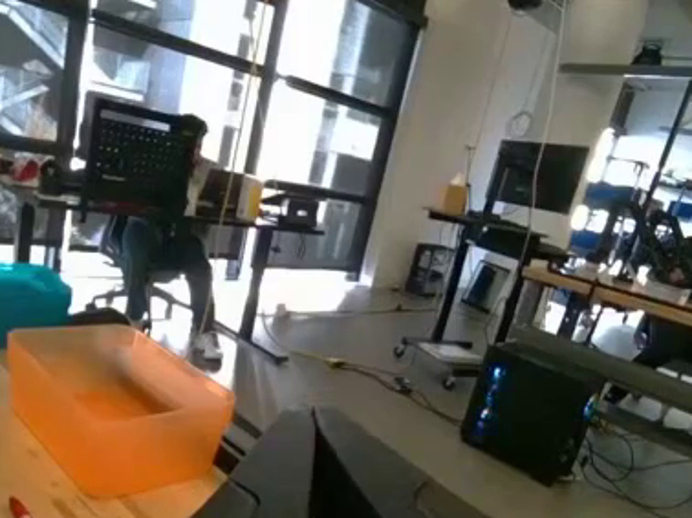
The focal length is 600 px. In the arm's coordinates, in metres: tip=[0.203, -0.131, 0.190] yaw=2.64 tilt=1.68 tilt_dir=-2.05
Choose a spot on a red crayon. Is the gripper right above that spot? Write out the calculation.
Red crayon: at (22, 517)
Going straight down, the gripper lands: below the image
Offset right in the image ≈ -0.127 m
Offset up in the image ≈ 0.240 m
Image right, in the arm's axes = (cos(yaw), sin(yaw)) = (cos(2.64), sin(2.64)) = (-0.877, 0.481)
Image up, in the arm's axes = (-sin(yaw), cos(yaw)) = (-0.481, -0.877)
Move = offset right × image right + offset up × image up = -0.127 × (-0.877, 0.481) + 0.240 × (-0.481, -0.877) = (-0.004, -0.272) m
Target = tip + move = (0.203, -0.131) + (-0.004, -0.272) = (0.199, -0.403) m
Length of the move = √((-0.004)² + (-0.272)²) = 0.272 m
Lined up (within 0.02 m)? 0.272 ≥ 0.02, so no
